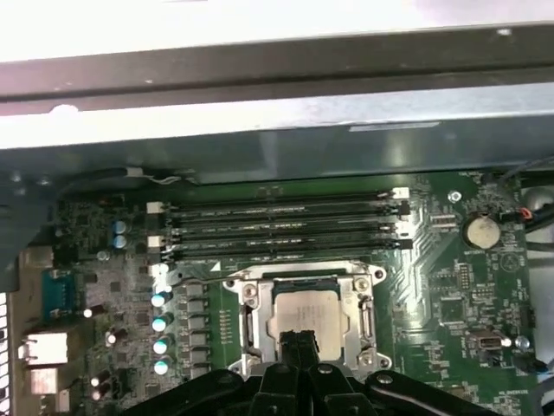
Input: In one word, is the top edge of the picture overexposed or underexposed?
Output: Overexposed
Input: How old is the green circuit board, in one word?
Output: Unknown
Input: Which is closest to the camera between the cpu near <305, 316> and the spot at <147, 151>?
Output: the spot at <147, 151>
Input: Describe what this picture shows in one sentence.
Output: A black gripper reaches in from the bottom of the view over a green computer motherboard with a processor in a metal socket bracket, a row of memory slots and a metal case wall behind it.
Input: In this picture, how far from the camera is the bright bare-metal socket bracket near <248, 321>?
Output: 21.3 centimetres
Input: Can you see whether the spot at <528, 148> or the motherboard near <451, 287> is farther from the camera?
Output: the motherboard near <451, 287>
